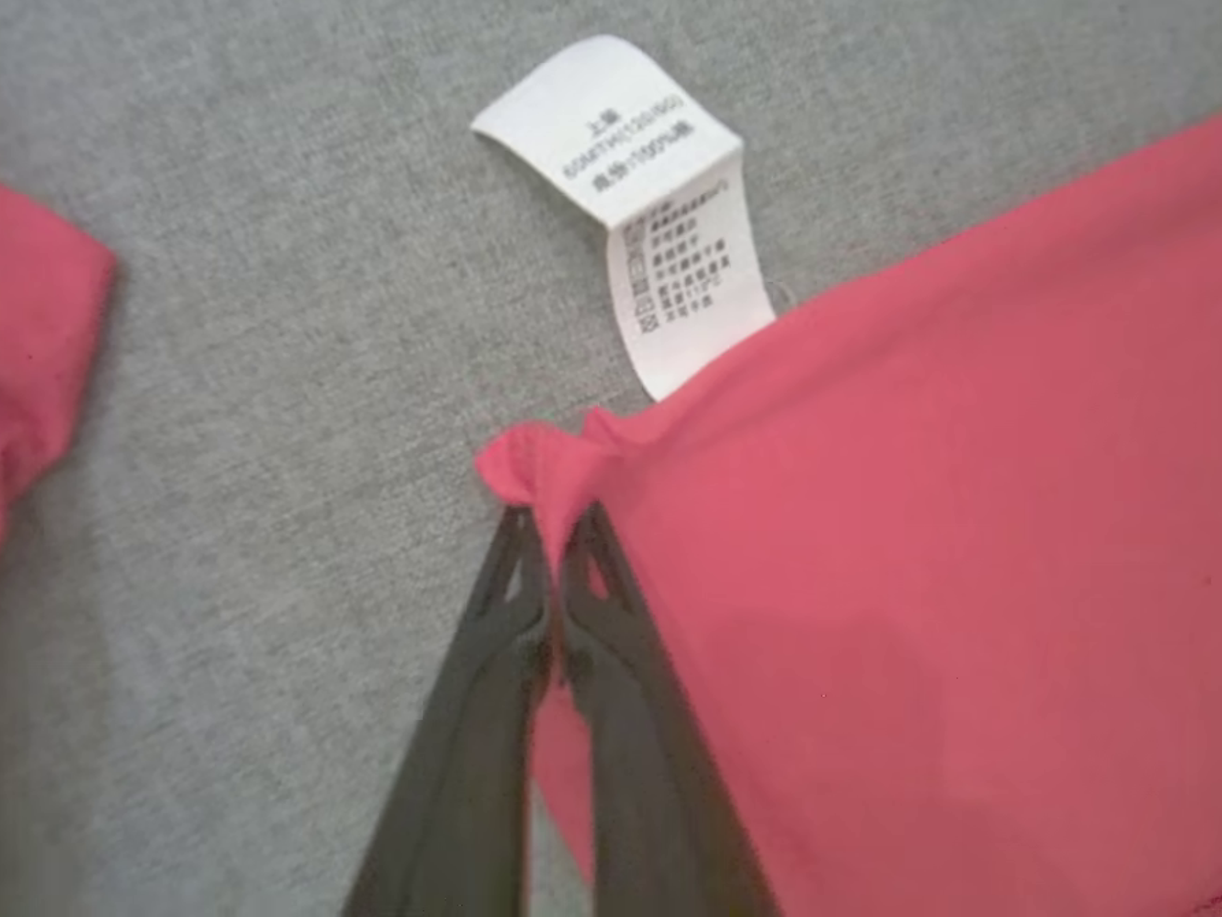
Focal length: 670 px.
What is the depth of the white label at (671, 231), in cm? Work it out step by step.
True size ~ 5.4 cm
Opposite edges: (555, 57), (741, 337)
Apparent size = sqrt((741 - 555)**2 + (337 - 57)**2) = 336 px
Depth = focal length * true size / apparent size = 670 * 5.4 / 336 = 10.8 cm
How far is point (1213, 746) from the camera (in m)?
0.12
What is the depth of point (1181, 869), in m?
0.12
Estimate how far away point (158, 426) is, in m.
0.10
